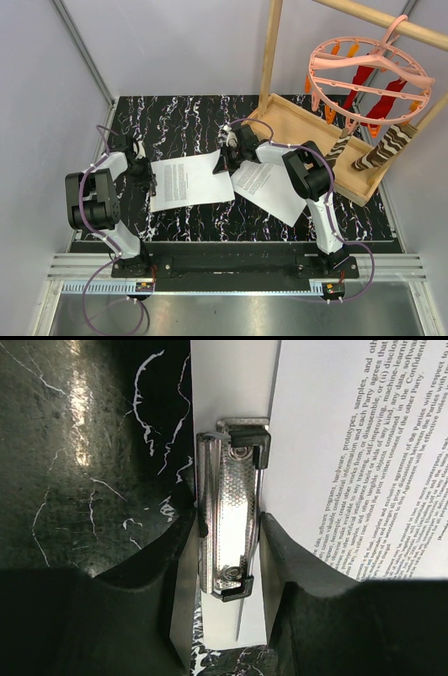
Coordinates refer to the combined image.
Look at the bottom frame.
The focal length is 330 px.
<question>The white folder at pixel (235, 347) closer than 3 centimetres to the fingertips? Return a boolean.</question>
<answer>false</answer>
